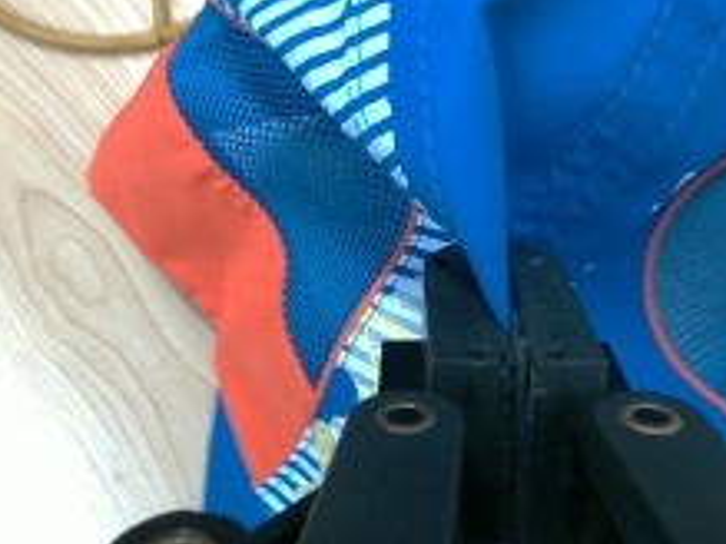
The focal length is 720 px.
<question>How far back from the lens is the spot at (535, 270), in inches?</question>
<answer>4.0 inches</answer>
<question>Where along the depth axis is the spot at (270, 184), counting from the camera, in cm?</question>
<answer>15.6 centimeters</answer>
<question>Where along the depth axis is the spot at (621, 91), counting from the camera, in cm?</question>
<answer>11.5 centimeters</answer>
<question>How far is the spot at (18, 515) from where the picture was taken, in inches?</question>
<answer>7.9 inches</answer>
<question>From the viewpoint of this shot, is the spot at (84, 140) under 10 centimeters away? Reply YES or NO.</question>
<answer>NO</answer>
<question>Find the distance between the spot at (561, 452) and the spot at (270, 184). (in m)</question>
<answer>0.096 meters</answer>
